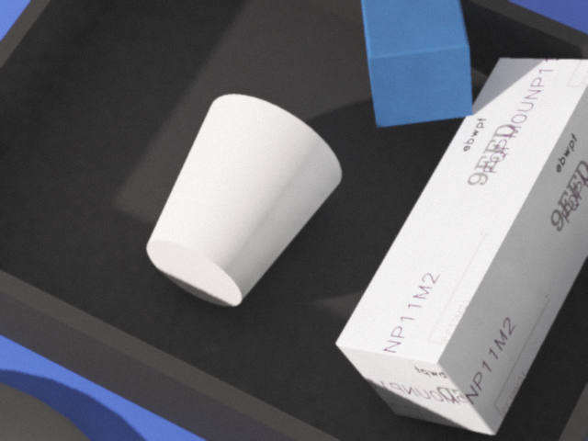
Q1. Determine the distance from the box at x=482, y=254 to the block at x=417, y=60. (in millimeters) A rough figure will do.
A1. I get 120 millimetres.

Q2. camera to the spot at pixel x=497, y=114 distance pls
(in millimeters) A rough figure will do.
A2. It's about 949 millimetres away.

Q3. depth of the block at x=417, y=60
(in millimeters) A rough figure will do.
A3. Approximately 926 millimetres.

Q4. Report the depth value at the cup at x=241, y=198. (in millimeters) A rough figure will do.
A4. 916 millimetres, roughly.

